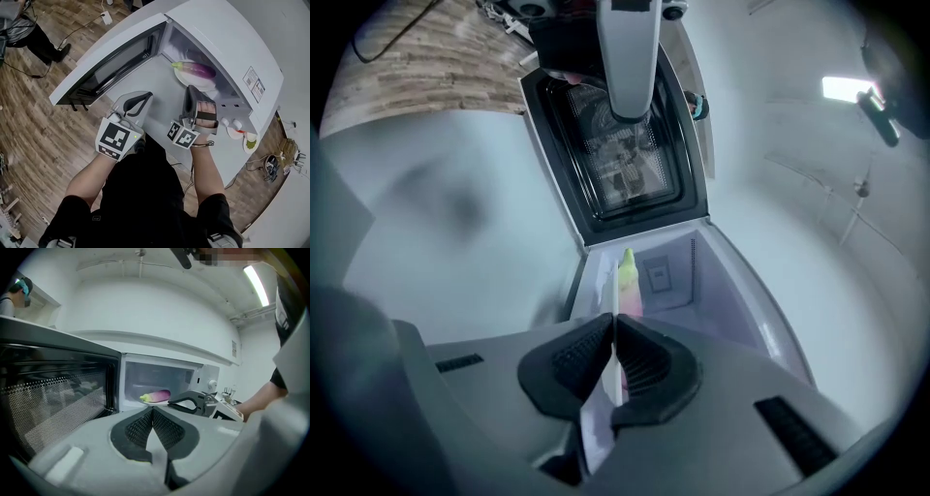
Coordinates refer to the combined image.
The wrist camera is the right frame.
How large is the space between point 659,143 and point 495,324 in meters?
0.306

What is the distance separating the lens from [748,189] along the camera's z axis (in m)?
1.931

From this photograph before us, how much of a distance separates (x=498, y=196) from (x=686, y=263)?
33.7cm

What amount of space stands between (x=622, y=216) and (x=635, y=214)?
0.95 inches

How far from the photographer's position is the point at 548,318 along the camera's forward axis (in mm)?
168

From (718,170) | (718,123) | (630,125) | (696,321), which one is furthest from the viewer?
(718,170)

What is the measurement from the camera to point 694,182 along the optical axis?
0.208m

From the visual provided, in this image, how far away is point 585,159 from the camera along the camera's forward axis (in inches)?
8.76

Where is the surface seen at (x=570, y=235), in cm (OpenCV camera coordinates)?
(-9.1, -1.7, 27.1)

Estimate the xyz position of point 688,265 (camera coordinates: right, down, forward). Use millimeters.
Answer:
(152, 46, 297)

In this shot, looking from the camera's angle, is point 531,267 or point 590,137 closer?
point 531,267

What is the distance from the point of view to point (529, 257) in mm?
166

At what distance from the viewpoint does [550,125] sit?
0.622 feet

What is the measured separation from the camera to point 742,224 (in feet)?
4.831

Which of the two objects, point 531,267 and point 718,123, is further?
point 718,123

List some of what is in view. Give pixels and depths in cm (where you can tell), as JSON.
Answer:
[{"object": "plate", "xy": [609, 295]}, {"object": "eggplant", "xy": [628, 276], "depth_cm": 16.1}]

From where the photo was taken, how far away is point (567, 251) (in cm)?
25.3

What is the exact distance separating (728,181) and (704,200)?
109.48 inches
